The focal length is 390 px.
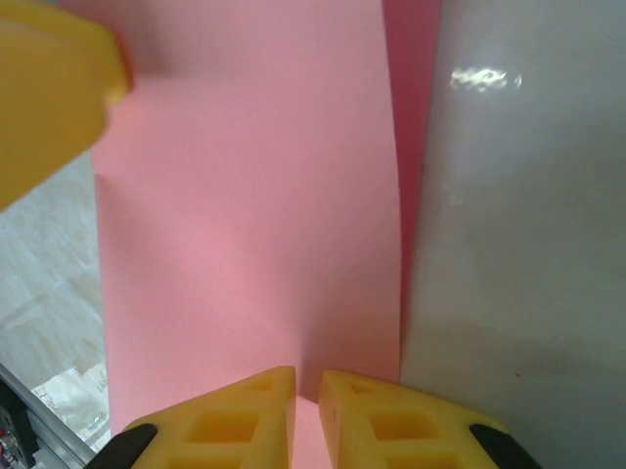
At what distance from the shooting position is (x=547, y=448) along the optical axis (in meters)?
0.065

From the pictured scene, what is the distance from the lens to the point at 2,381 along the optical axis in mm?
276

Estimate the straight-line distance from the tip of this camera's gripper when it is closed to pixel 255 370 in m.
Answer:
0.018

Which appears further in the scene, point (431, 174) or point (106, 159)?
point (106, 159)

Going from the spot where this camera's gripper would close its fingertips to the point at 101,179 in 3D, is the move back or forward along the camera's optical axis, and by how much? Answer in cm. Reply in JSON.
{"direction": "forward", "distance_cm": 2.3}

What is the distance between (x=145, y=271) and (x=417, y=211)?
0.290 feet

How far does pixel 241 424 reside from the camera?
7.0 centimetres

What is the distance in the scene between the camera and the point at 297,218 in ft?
0.256

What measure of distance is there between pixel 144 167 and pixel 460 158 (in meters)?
0.081

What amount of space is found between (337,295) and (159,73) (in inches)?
2.54

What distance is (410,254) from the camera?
2.66 inches

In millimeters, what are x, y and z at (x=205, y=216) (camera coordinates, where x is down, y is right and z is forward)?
(-5, -26, 94)

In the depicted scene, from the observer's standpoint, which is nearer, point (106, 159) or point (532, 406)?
point (532, 406)

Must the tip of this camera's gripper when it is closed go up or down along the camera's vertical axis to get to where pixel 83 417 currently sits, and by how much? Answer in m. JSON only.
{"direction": "down", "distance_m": 0.060}

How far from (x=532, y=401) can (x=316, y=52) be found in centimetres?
6.9

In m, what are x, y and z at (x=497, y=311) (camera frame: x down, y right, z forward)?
(0.012, 0.030, 0.062)

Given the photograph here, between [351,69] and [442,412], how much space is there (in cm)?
6.0

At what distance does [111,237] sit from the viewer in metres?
0.124

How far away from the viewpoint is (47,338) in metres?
0.194

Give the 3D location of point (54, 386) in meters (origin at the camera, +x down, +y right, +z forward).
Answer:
(0.083, -0.146, 0.215)

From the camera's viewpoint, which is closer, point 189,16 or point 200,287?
point 189,16

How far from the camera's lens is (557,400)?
0.061m

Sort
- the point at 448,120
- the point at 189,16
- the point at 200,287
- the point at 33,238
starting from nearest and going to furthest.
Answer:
the point at 448,120
the point at 189,16
the point at 200,287
the point at 33,238

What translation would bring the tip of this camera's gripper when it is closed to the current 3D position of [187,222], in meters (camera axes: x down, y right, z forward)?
(-0.040, -0.033, 0.005)

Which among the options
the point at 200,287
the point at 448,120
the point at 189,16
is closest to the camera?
the point at 448,120

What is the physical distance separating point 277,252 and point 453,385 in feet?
0.143

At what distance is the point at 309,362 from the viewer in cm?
8.9
